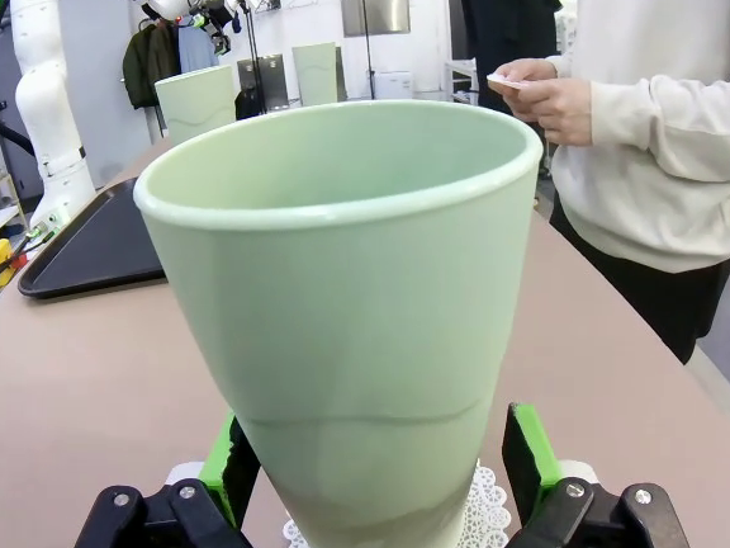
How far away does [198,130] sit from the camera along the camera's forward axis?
0.443 meters

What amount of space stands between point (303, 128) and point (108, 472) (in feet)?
0.685

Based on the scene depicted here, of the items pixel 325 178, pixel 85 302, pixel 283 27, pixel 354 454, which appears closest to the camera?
pixel 354 454

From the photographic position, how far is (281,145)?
0.384ft

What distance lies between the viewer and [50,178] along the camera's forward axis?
0.790 metres

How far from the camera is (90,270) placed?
0.413 metres

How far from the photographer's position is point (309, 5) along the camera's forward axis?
3.580 metres

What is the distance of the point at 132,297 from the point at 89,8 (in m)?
4.297

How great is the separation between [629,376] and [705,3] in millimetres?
417

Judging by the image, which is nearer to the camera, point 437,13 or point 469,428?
point 469,428

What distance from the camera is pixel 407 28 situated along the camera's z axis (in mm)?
3861

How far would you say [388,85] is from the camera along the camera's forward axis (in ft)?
12.774

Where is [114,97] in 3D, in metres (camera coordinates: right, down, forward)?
(-2.300, -1.635, 3.578)

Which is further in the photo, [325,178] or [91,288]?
[91,288]

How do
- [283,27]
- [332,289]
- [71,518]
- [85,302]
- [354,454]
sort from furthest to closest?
[283,27], [85,302], [71,518], [354,454], [332,289]

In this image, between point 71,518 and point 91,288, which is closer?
point 71,518

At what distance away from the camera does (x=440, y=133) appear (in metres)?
0.113

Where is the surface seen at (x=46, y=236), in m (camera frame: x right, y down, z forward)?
(-0.678, -0.084, 0.812)

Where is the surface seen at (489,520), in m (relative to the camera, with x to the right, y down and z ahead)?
(0.053, 0.104, 0.170)

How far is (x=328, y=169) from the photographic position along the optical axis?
12.4 cm

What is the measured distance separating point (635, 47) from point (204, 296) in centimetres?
54.5

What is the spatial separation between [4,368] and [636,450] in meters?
0.442
